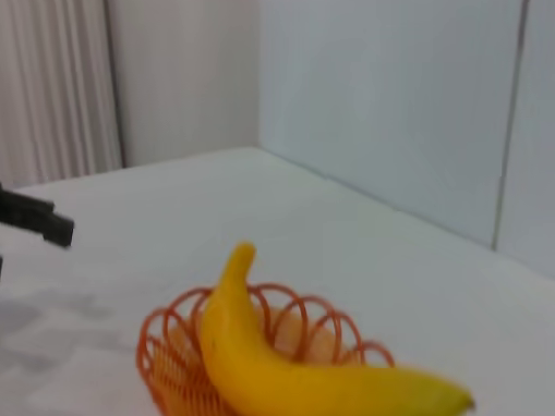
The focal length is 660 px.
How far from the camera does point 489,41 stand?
0.521 meters

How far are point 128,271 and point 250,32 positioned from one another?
0.565 metres

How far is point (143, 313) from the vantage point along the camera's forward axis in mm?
481

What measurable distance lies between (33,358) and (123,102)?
1.262 m

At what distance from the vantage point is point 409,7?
23.08 inches

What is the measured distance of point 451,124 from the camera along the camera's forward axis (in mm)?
572

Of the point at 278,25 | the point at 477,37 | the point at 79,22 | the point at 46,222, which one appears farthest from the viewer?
the point at 79,22

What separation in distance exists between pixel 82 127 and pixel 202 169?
944mm

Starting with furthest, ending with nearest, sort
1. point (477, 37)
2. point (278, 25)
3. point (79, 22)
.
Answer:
point (79, 22)
point (278, 25)
point (477, 37)

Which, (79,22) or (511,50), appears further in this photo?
(79,22)

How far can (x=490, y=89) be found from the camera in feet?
1.735

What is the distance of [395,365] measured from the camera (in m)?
0.415

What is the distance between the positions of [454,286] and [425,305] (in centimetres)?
3.8

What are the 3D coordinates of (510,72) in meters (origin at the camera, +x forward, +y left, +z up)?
(0.509, -0.178, 0.104)

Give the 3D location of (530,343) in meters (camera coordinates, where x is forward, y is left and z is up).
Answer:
(0.436, -0.163, -0.088)

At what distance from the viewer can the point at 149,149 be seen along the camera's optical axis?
152.3 centimetres

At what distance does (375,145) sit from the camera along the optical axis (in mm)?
666

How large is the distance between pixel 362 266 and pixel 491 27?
213mm

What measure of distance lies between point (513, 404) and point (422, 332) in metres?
0.084

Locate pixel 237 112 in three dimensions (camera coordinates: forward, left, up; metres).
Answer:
(1.092, 0.067, 0.159)

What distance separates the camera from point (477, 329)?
45.3 centimetres

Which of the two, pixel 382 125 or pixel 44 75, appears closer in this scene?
pixel 382 125

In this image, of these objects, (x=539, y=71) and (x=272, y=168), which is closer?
(x=539, y=71)
